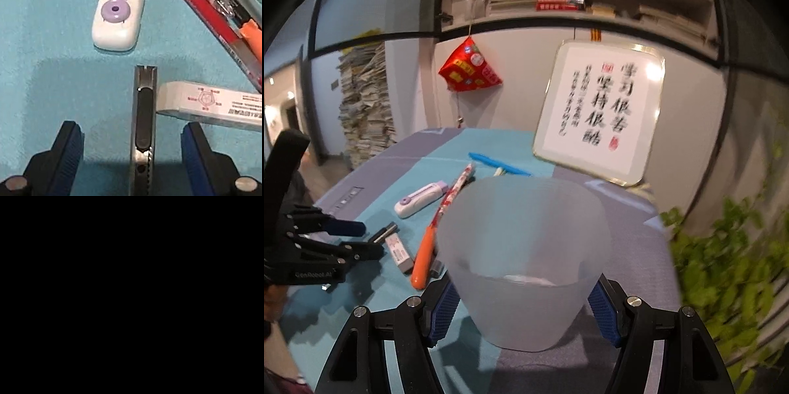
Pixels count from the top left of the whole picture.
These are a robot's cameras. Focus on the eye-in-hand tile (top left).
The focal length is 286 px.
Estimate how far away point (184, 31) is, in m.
0.162
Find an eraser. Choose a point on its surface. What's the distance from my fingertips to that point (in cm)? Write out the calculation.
Where the fingertips would meet: at (136, 132), depth ≈ 13.1 cm
Eraser: at (222, 104), depth ≈ 12.6 cm
Forward = object depth - fingertip depth = 12.6 - 13.1 = -0.5 cm
Right of the fingertips ≈ 4.0 cm
Down from the fingertips ≈ -1.3 cm
Distance = √(forward² + right² + down²) = √((-0.5)² + 4.0² + (-1.3)²) = 4.2 cm
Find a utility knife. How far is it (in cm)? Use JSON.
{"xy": [141, 172], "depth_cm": 11.4}
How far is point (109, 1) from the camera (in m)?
0.152
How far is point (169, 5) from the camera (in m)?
0.172
